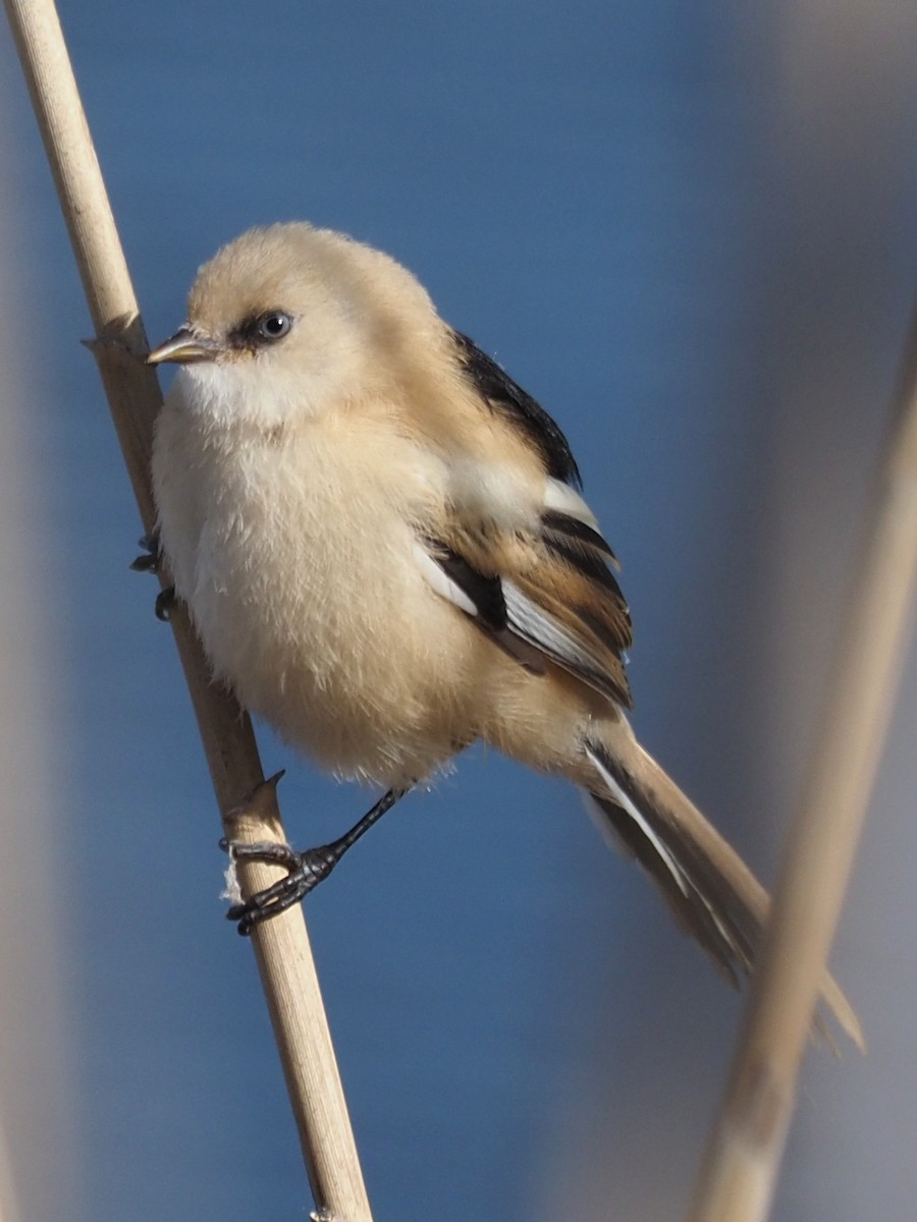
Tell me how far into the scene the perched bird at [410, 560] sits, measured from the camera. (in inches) 11.4 inches
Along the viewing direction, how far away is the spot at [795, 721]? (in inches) 7.6 inches
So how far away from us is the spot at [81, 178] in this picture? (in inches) 10.2 inches
